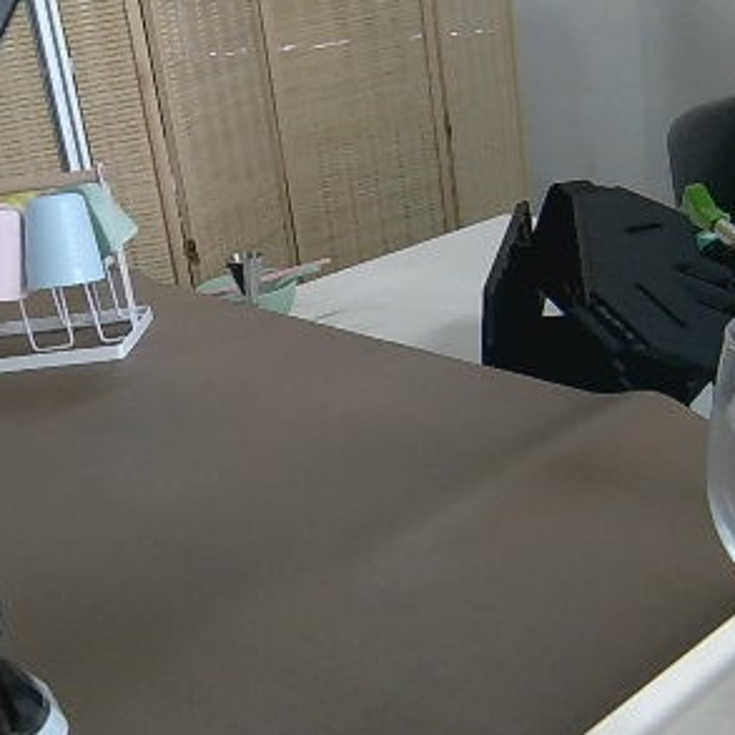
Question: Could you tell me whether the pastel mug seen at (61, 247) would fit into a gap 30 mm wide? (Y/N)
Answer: N

